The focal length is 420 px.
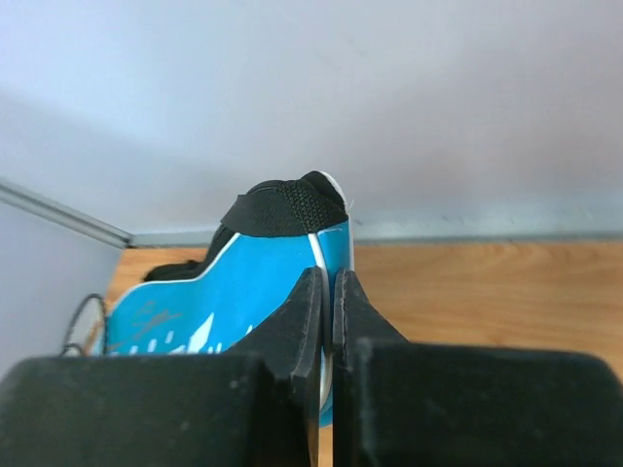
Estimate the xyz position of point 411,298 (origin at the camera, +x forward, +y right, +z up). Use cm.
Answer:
(39.9, 9.6, -6.2)

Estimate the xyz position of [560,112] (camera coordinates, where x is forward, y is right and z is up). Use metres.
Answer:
(0.242, 0.149, 0.072)

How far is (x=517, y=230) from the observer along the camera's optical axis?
36.3 centimetres

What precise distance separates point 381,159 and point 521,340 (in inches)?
7.20

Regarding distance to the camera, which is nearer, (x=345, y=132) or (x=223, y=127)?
(x=345, y=132)

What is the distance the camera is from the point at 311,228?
14.5 cm

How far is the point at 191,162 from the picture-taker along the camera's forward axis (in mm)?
448

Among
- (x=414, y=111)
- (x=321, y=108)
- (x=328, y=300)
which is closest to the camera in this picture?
(x=328, y=300)

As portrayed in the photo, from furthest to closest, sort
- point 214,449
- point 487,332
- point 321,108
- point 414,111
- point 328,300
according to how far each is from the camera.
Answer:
1. point 487,332
2. point 321,108
3. point 414,111
4. point 328,300
5. point 214,449

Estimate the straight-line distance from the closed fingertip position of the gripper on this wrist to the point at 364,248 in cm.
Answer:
31.4

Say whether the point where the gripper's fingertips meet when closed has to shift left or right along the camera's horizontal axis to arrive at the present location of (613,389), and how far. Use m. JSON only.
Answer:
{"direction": "right", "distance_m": 0.024}

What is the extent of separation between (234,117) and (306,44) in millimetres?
113

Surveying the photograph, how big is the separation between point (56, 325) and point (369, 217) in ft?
2.123

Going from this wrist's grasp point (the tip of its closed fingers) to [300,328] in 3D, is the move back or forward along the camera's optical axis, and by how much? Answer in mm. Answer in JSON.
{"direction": "back", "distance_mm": 57}

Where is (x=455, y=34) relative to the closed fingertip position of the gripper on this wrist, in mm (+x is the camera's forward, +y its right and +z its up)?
(63, 75, 121)

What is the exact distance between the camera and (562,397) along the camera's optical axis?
0.103ft

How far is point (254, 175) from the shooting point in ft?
1.424

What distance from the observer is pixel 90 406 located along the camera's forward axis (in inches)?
1.28

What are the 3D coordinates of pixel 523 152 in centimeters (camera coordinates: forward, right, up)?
(28.5, 14.8, 5.7)

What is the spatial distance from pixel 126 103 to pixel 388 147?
9.07 inches

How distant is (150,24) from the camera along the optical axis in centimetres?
26.6

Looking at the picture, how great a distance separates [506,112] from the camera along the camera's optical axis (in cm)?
25.4

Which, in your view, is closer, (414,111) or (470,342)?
(414,111)

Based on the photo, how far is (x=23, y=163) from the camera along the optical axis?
0.581 m

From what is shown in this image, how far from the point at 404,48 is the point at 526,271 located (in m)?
0.218

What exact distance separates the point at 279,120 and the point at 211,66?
0.212 ft

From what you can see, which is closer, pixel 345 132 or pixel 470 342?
pixel 345 132
